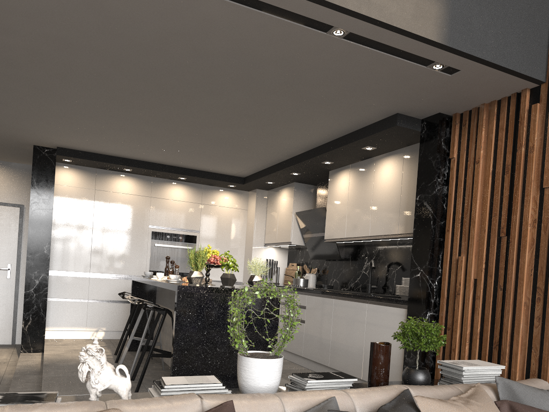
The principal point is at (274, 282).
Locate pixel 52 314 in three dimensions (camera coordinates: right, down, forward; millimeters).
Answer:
(-2909, 421, 6142)

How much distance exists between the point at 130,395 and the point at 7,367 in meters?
4.32

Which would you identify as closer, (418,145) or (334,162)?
(418,145)

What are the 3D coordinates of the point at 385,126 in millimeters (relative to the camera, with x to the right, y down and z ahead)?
(918, -1294, 3892)

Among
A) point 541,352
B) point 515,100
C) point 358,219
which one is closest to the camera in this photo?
point 541,352

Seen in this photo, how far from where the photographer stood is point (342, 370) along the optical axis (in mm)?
4713

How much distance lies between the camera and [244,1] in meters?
2.38

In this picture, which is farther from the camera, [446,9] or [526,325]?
[526,325]

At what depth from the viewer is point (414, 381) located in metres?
2.53

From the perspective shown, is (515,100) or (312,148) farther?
(312,148)

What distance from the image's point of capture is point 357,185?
498 cm

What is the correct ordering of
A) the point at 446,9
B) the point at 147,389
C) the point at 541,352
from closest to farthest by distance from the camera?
the point at 446,9 < the point at 541,352 < the point at 147,389

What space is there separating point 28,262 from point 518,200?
17.4 feet

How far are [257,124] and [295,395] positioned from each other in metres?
3.08

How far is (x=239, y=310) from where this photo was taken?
2076 millimetres

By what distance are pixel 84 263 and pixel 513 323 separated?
5.22m

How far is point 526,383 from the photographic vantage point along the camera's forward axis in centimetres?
251

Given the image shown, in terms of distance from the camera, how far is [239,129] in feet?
14.7

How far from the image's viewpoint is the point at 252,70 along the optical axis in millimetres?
3154

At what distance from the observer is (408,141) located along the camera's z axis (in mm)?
4153

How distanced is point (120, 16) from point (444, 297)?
292 cm

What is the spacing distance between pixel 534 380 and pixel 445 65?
76.2 inches

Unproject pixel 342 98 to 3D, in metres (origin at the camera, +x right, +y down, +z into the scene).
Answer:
(0.51, -1.39, 3.54)
